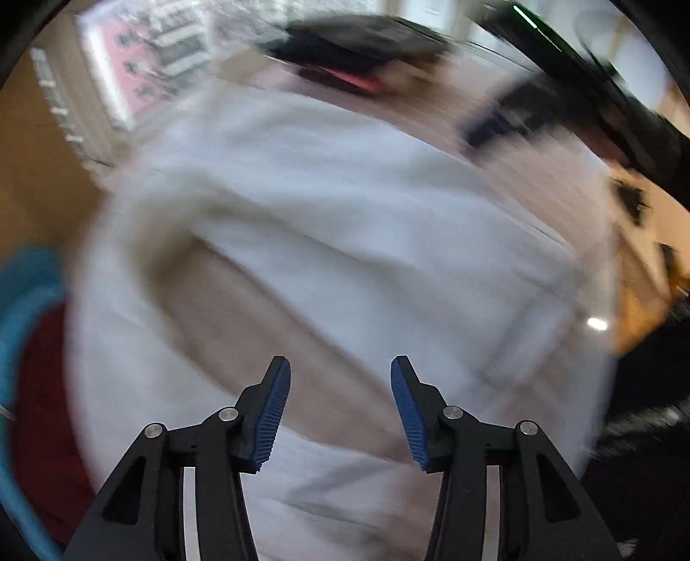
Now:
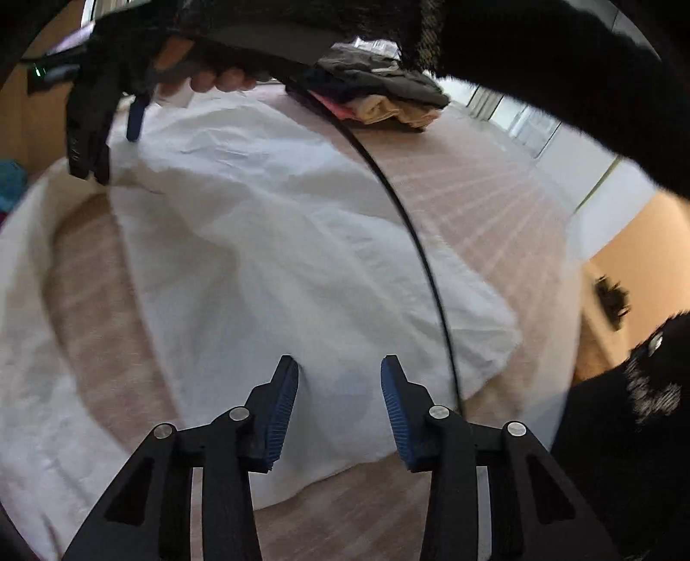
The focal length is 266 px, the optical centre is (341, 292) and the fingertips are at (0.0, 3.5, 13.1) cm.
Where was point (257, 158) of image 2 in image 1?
[344, 158]
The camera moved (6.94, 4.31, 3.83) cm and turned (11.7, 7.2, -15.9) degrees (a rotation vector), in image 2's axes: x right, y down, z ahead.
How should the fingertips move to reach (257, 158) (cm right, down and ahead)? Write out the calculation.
Match in image 1: (344, 158)
Lens distortion: too large to triangulate
Estimated depth: about 21.6 cm
Right of the camera: about -7.8 cm
Down from the camera: about -12.4 cm
Offset = (right, down, depth) - fingertips = (-7.8, -12.4, 21.6) - (0.0, 3.5, 13.1) = (-7.8, -15.9, 8.5) cm
If I closed now, would that point be between the fingertips? no
